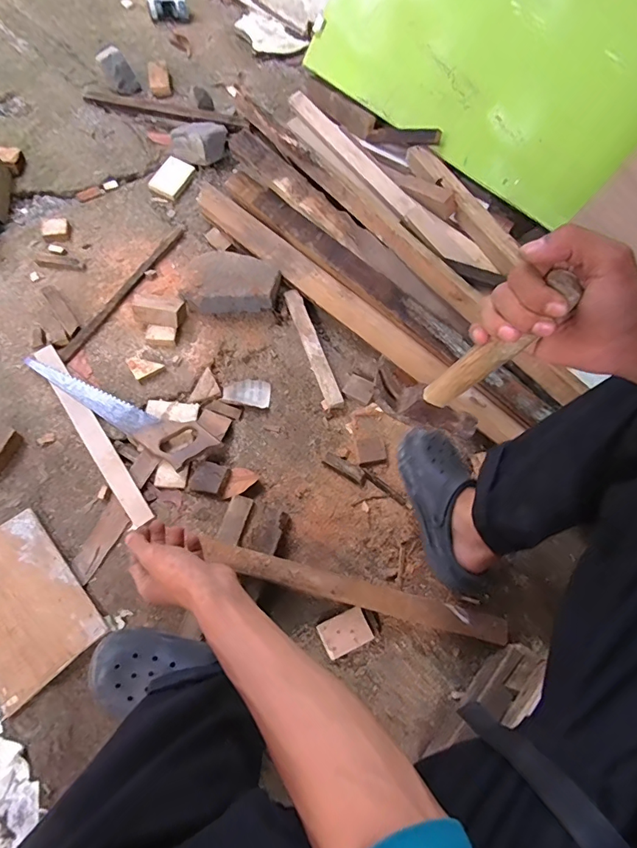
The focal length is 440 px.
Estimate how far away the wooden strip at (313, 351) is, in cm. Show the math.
Endpoints: (292, 289), (335, 409)
True span ≈ 27.5 cm
Span in the image = sqrt((335 - 292)^2 + (409 - 289)^2) = 127 px
Depth = focal length * true span / span in the image = 440 * 27.5 / 127 = 95.3 cm
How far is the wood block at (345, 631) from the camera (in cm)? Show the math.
Endpoints: (322, 645), (368, 622)
True span ≈ 8.5 cm
Span in the image = sqrt((368 - 322)^2 + (645 - 622)^2) = 51 px
Depth = focal length * true span / span in the image = 440 * 8.5 / 51 = 73.3 cm
